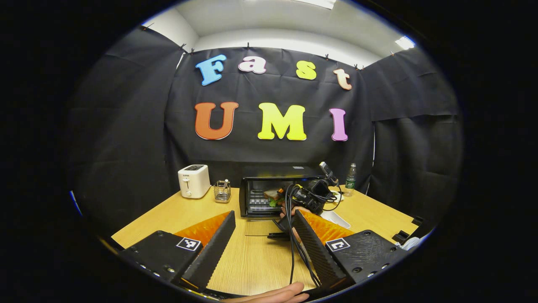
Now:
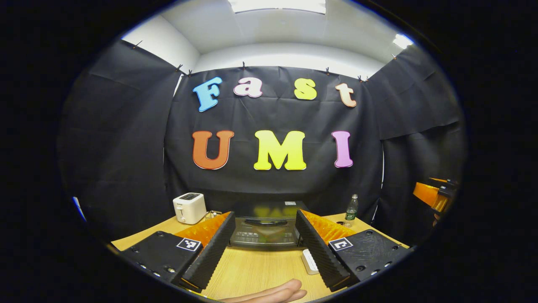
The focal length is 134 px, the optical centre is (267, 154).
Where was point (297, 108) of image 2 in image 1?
[298, 86]
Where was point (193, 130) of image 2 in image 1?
[196, 102]
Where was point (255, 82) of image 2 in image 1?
[259, 60]
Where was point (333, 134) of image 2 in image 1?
[330, 110]
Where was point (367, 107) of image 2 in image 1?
[361, 91]
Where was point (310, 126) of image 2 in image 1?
[310, 102]
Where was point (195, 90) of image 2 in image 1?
[198, 66]
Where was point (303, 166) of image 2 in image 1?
[304, 137]
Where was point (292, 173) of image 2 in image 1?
[293, 143]
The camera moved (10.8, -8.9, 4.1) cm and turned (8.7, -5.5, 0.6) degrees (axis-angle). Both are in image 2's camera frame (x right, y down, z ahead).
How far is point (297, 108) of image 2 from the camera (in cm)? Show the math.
In image 1: (298, 86)
Lens distortion: too large to triangulate
Depth by eye ≈ 93.8 cm
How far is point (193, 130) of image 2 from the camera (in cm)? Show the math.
In image 1: (196, 102)
Lens distortion: too large to triangulate
Depth by eye ≈ 87.5 cm
